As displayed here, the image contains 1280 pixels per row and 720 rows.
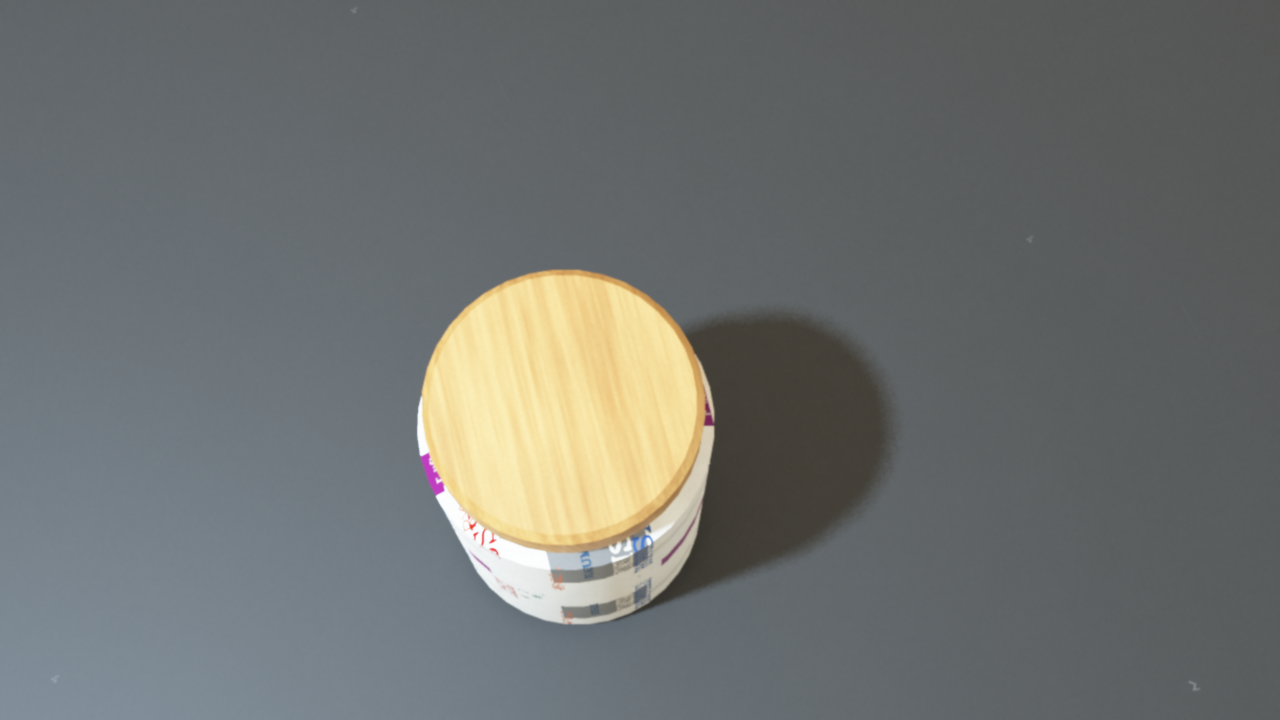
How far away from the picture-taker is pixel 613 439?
416mm

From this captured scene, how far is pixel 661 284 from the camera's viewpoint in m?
0.558

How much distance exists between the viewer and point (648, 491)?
1.355ft

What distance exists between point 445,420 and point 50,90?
234 millimetres

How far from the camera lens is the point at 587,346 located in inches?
16.62

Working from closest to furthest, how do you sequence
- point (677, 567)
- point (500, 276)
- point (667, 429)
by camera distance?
point (667, 429) → point (677, 567) → point (500, 276)

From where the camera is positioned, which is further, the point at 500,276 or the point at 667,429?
the point at 500,276

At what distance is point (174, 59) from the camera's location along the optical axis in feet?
1.897

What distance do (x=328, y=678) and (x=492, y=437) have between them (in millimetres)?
144

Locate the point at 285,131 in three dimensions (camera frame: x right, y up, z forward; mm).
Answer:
(-112, 72, 572)

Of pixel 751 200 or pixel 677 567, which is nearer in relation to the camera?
pixel 677 567

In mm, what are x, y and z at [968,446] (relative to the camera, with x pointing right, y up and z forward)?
(99, -26, 545)

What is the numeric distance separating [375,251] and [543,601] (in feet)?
0.445

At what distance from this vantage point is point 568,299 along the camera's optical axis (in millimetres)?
425

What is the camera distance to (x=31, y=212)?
56.4cm

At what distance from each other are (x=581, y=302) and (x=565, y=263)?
136mm

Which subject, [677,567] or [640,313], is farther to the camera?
[677,567]

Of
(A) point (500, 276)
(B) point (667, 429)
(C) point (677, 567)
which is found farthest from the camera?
(A) point (500, 276)

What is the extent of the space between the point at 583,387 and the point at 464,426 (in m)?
0.029

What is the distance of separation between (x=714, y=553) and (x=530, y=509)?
0.442 feet

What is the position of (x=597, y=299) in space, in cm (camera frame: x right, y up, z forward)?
(-1.0, 1.4, 42.5)

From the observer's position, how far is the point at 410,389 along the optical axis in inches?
21.62

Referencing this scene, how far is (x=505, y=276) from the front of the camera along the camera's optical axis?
0.559 meters
